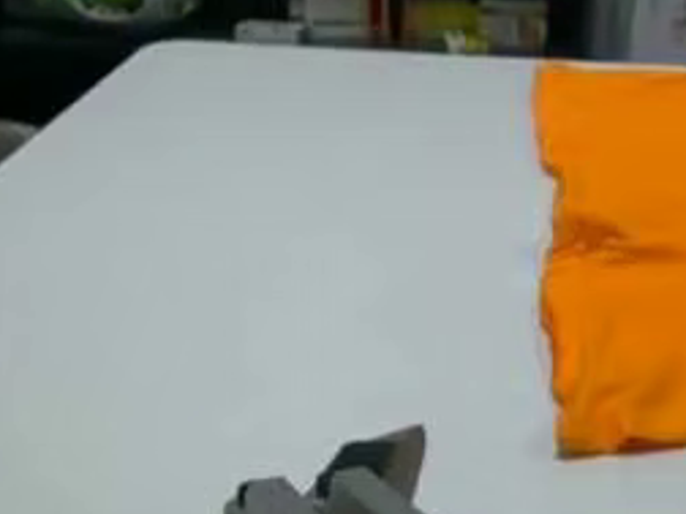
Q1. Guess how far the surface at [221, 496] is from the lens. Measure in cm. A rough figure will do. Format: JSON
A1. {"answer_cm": 33}

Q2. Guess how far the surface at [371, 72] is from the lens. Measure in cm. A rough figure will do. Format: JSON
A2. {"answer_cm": 70}

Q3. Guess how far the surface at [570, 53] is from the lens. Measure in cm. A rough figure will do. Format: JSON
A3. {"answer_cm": 185}

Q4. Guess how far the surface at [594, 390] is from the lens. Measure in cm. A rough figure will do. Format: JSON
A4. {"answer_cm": 34}

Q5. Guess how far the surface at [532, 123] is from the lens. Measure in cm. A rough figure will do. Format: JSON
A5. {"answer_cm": 60}

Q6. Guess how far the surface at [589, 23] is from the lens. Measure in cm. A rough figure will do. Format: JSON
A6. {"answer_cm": 180}

